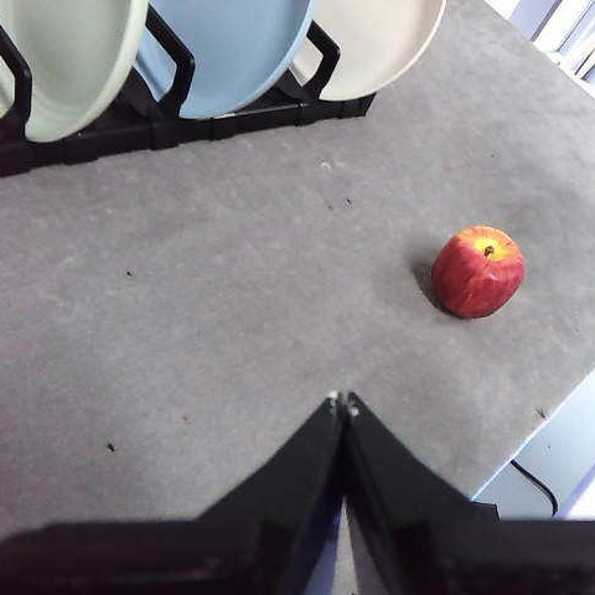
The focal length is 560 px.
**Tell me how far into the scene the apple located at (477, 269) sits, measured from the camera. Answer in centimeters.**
43.3 cm

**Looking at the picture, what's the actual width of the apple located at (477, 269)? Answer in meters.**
0.066 m

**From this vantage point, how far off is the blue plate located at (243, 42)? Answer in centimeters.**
44.9 cm

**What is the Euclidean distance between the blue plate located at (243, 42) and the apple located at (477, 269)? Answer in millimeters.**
258 mm

